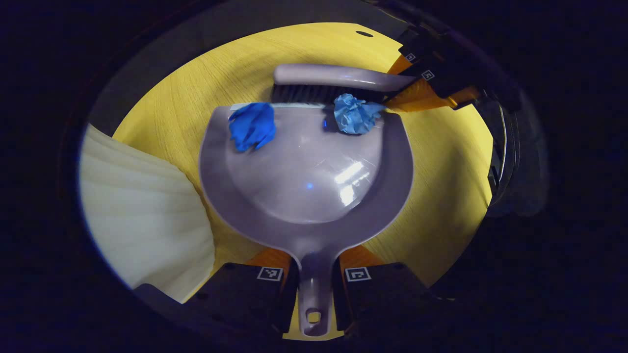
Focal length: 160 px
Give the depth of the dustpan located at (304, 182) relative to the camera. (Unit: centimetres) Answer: About 15.7 centimetres.
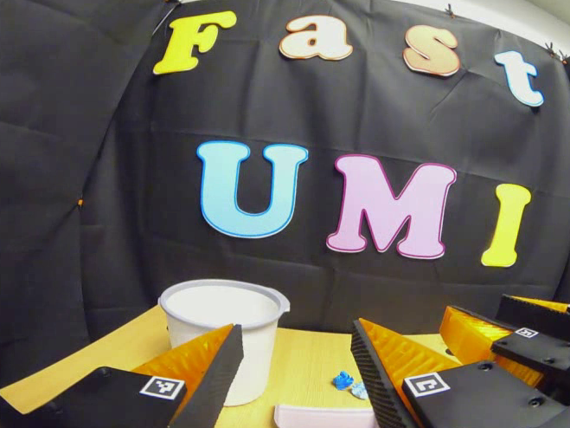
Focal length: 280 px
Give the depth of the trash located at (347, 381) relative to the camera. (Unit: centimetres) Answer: About 48.1 centimetres.
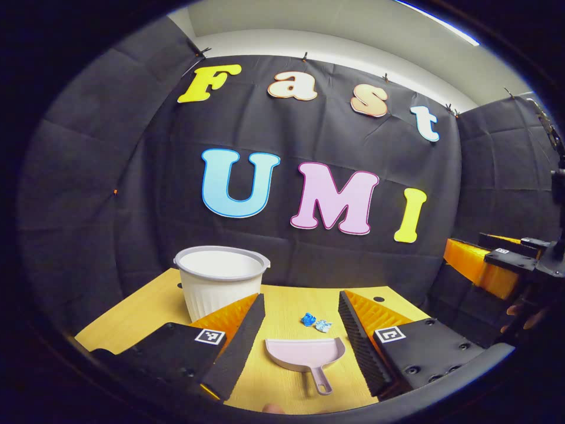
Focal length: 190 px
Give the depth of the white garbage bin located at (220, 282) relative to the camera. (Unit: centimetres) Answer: About 31.8 centimetres.
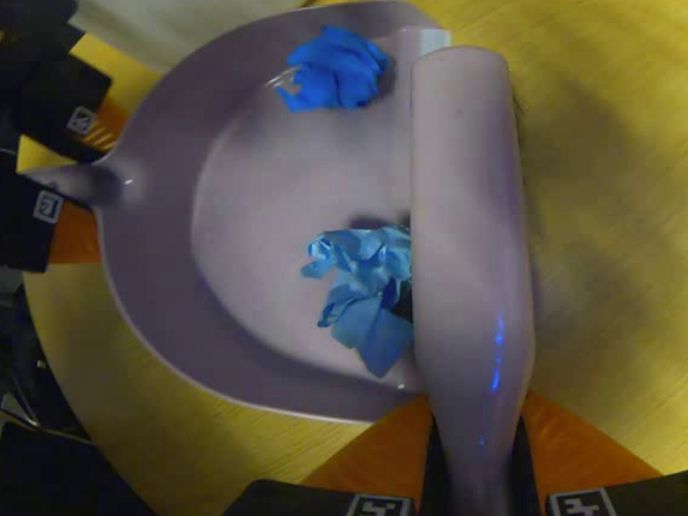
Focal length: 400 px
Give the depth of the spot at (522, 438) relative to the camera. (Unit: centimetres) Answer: About 9.1 centimetres.
